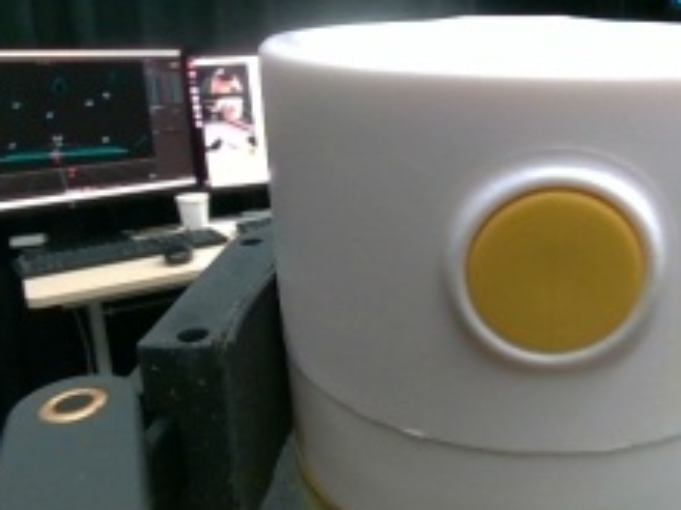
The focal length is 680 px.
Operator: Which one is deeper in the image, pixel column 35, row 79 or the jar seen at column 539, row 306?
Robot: Of the pair the jar seen at column 539, row 306 and pixel column 35, row 79, the one farther out is pixel column 35, row 79.
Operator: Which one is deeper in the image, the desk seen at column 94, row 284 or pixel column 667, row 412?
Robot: Of the pair pixel column 667, row 412 and the desk seen at column 94, row 284, the one farther out is the desk seen at column 94, row 284.
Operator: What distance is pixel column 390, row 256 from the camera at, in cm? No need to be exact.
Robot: Along the camera's viewing axis, pixel column 390, row 256 is 6 cm out.
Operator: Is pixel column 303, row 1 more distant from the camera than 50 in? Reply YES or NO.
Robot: YES
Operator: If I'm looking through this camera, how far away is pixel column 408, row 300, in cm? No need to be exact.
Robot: In this image, the depth of pixel column 408, row 300 is roughly 6 cm.
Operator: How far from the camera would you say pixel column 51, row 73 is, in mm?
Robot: The range from the camera to pixel column 51, row 73 is 1544 mm.
